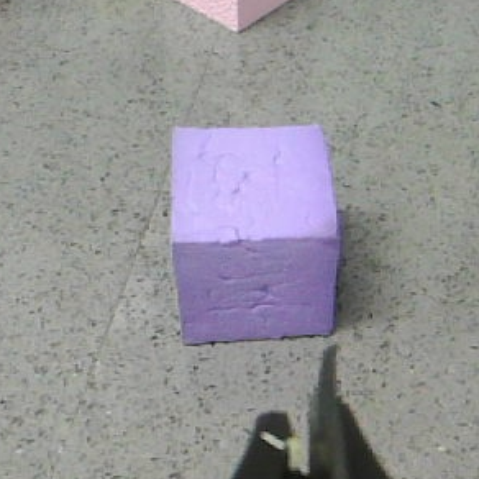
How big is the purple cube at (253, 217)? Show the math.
True size ≈ 8.0 cm
Edges: (248, 128), (262, 338)
Size in pixels = √((262 - 248)² + (338 - 128)²) = 210 px
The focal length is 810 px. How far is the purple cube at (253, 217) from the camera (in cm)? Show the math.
Distance from the camera = focal length × true size / size in pixels = 810 × 8.0 / 210 = 30.9 cm
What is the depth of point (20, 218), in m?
0.358
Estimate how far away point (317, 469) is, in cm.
9.7
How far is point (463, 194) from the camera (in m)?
0.372
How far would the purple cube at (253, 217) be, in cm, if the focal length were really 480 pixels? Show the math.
Distance from the camera = focal length × true size / size in pixels = 480 × 8.0 / 210 = 18.3 cm
